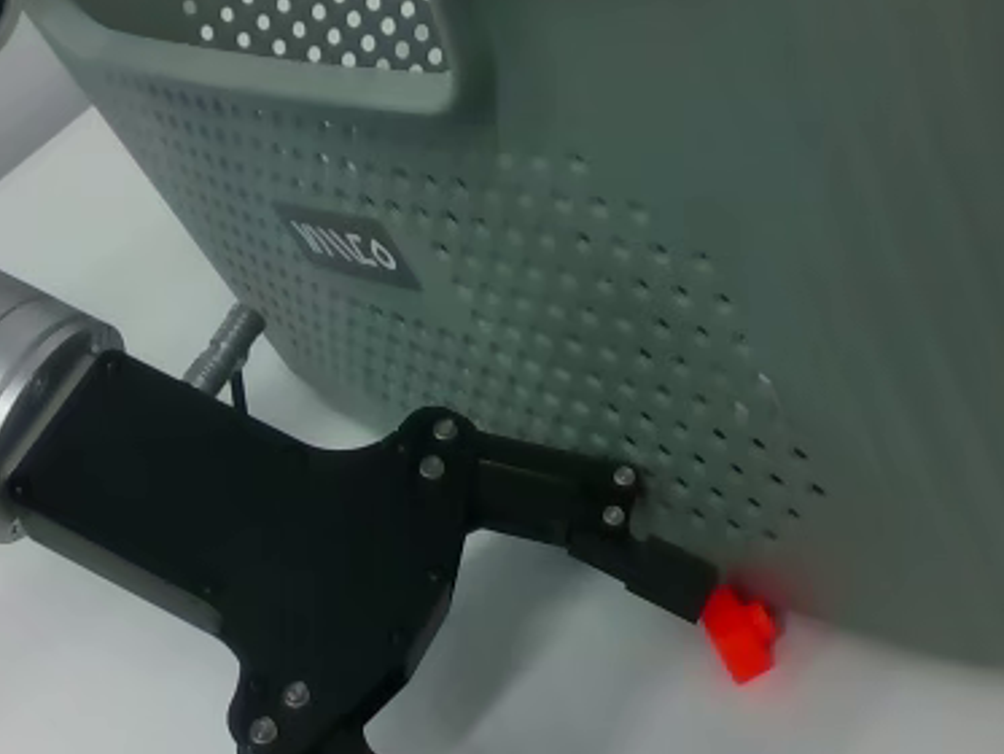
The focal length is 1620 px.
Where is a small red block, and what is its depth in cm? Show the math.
Pixel: (744, 631)
Endpoints: (720, 585), (765, 674)
Span in pixels = sqrt((765 - 720)^2 + (674 - 585)^2) = 100 px
Physical span: about 2.2 cm
Depth = focal length * physical span / span in pixels = 1620 * 2.2 / 100 = 35.6 cm
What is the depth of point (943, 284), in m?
0.267
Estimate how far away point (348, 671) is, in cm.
31.8
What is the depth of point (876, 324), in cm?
27.6
